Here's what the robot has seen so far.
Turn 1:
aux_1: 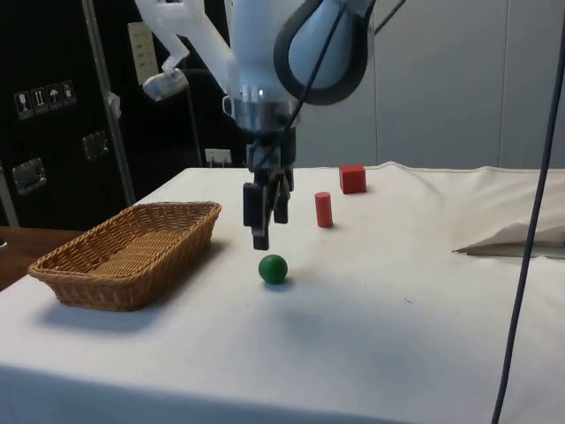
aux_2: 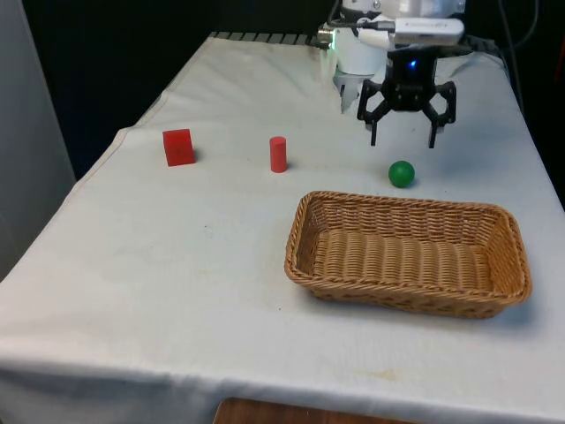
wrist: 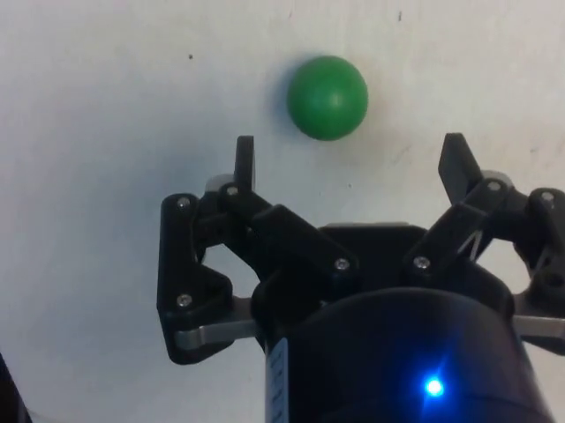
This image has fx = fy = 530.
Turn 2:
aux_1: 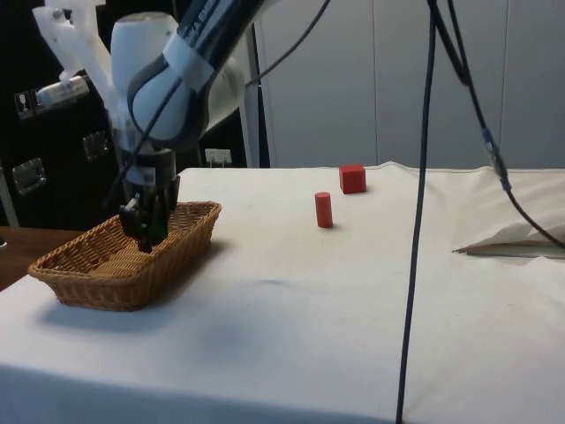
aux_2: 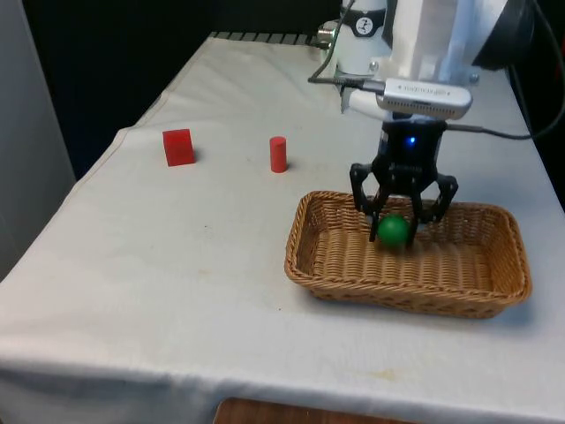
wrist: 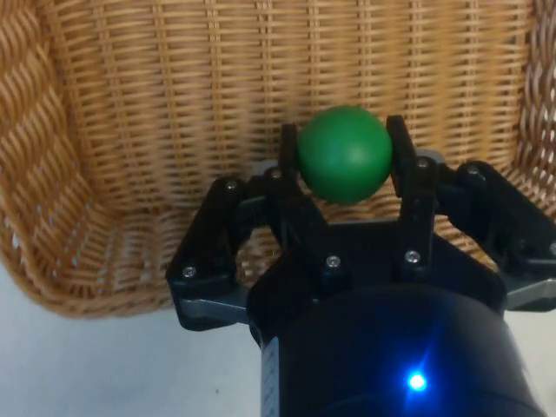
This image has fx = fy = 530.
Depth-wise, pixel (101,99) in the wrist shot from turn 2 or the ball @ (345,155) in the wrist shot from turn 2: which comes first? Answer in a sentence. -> The ball @ (345,155) in the wrist shot from turn 2 is the nearer one.
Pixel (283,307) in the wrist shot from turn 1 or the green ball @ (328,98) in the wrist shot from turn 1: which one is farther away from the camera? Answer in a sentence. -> The green ball @ (328,98) in the wrist shot from turn 1 is the farther one.
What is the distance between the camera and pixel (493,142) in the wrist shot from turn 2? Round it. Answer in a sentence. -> Pixel (493,142) in the wrist shot from turn 2 sits about 12 inches away.
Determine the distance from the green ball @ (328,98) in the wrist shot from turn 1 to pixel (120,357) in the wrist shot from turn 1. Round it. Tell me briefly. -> About 12 inches, straight-line.
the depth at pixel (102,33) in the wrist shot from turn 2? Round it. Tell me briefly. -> Around 10 inches.
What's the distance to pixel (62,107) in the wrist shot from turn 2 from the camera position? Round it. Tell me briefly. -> About 11 inches from the camera.
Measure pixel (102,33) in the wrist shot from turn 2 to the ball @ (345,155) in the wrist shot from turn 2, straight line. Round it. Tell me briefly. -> approx 5 inches
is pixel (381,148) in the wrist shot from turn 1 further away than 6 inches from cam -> Yes
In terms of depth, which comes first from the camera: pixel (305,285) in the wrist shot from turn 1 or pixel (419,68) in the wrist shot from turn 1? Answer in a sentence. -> Pixel (305,285) in the wrist shot from turn 1 is nearer.
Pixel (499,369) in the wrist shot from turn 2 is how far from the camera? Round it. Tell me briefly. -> 4 inches.
